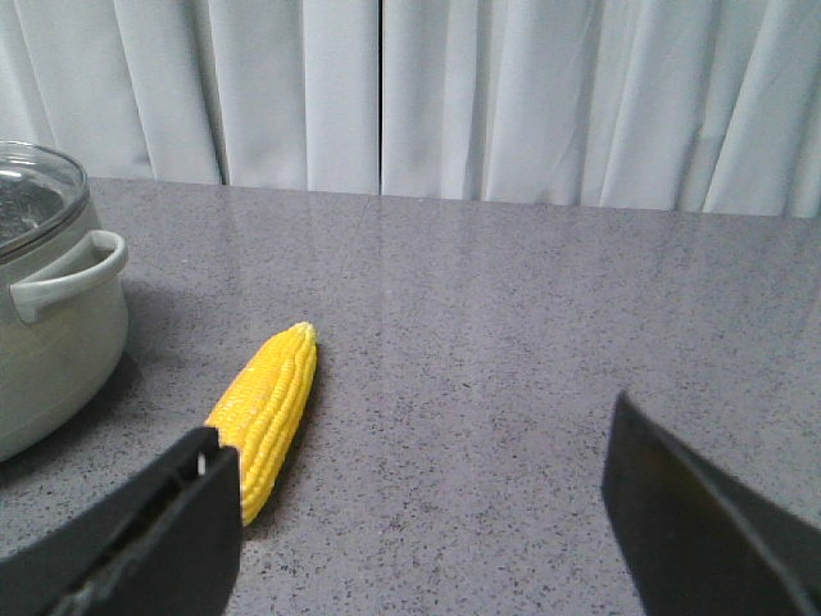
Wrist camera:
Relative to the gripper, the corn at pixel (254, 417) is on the left.
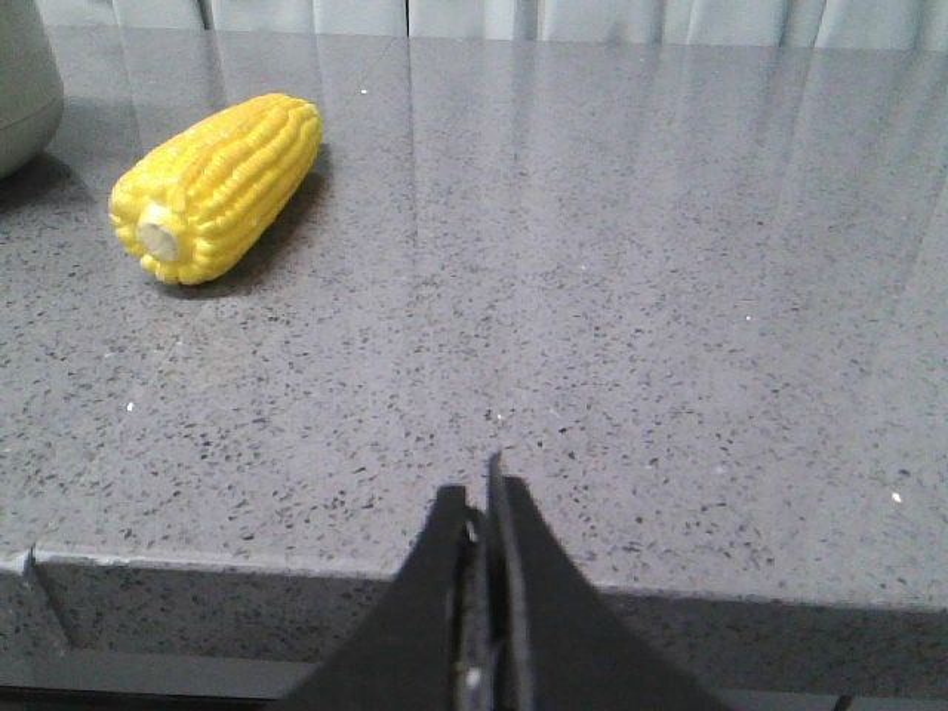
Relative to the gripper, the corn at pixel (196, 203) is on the left.
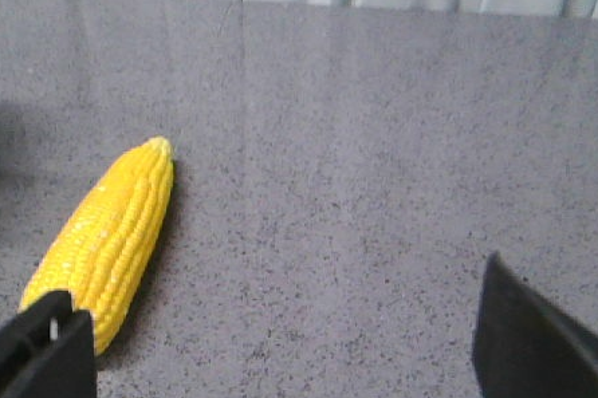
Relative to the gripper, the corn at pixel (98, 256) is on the left.
